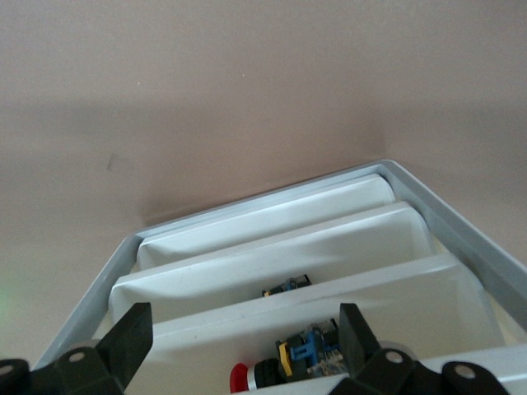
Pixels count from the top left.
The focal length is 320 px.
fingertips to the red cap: 7.0 cm
